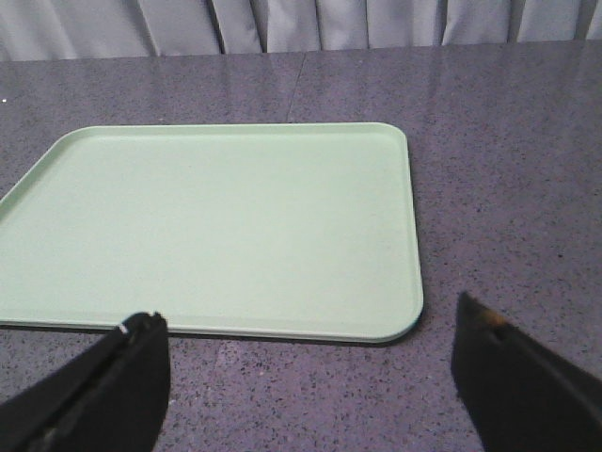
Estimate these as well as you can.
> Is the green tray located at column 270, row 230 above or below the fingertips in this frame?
Above
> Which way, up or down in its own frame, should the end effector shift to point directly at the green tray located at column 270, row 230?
Down
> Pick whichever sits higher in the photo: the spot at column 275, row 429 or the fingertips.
The fingertips
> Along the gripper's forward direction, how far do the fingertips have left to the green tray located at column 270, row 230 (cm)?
Roughly 25.8 cm
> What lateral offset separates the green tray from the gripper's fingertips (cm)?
Left by 2.8 cm
